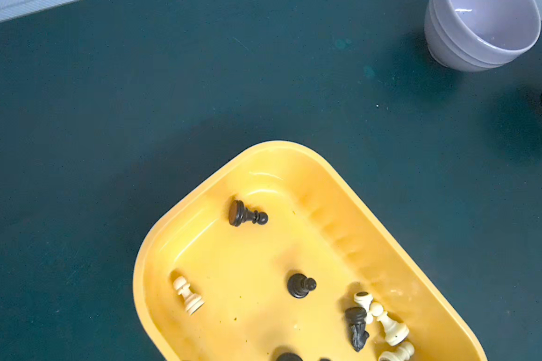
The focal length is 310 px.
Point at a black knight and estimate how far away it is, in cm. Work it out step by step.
Location: (356, 328)
Opposite edges: (354, 307), (361, 349)
Apparent size = √((361 - 354)² + (349 - 307)²) = 43 px
Real size ≈ 3.3 cm
Depth = focal length · real size / apparent size = 310 · 3.3 / 43 = 23.8 cm
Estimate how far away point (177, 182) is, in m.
0.27
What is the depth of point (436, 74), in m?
0.37
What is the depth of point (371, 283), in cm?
27.0
